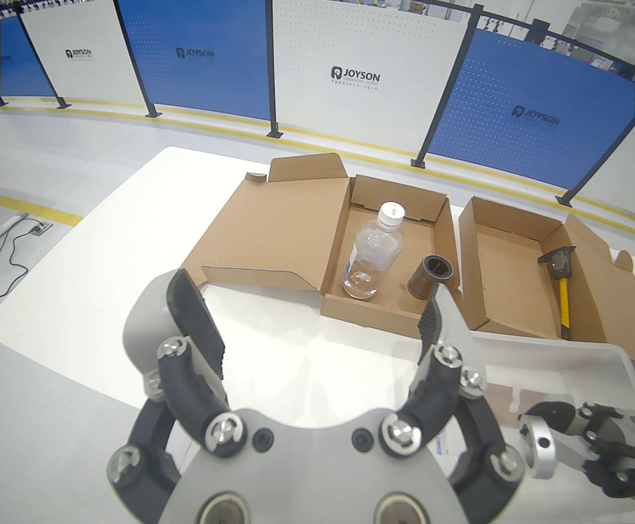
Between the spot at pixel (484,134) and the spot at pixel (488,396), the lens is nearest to the spot at pixel (488,396).
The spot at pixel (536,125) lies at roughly 1.73 m from the camera.
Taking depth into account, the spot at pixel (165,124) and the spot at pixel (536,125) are 3.45 m apart.
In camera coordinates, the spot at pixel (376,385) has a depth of 0.35 m.
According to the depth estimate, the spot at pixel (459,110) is 1.84 m from the camera.
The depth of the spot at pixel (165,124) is 2.45 m.
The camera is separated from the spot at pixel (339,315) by 0.39 m.
